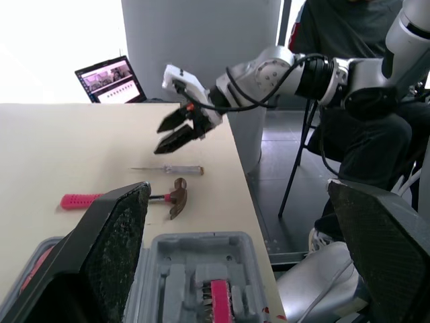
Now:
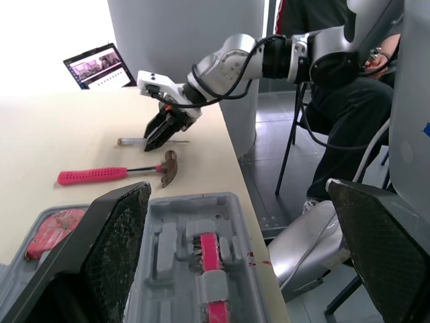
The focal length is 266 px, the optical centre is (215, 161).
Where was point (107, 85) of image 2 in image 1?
[116, 97]
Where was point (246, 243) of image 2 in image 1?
[261, 296]
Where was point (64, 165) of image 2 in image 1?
[68, 187]
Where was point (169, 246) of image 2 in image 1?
[177, 293]
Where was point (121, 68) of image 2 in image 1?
[132, 81]
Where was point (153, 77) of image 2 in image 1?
moved
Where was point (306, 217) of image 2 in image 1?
[317, 257]
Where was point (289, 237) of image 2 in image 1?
[299, 277]
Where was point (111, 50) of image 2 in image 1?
[123, 62]
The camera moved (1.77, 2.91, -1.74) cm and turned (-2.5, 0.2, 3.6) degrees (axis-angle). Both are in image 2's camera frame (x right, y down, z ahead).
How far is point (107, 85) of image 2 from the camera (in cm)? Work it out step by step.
Same point in image 1: (116, 97)
Lens distortion: small
Without the rotation = (116, 97) rotated by (2.5, -0.2, -3.6) degrees = (110, 91)
Shift in y = 91 - 85 = 6 px, too small to triangulate
Depth by eye ~ 97.2 cm
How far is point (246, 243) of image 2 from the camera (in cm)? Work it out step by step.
Same point in image 1: (261, 296)
Lens distortion: small
Without the rotation = (261, 296) rotated by (2.5, -0.2, -3.6) degrees = (267, 279)
Shift in y = 279 - 243 = 36 px
Pixels from centre = 279 - 161 = 118 px
Depth = (focal length * move down - pixels from centre * move ahead) / shift = (266 * 2.91 - 118 * (-1.74)) / 36 = (774.06 - (-205.32)) / 36 = 979.38 / 36 = 27.2 cm
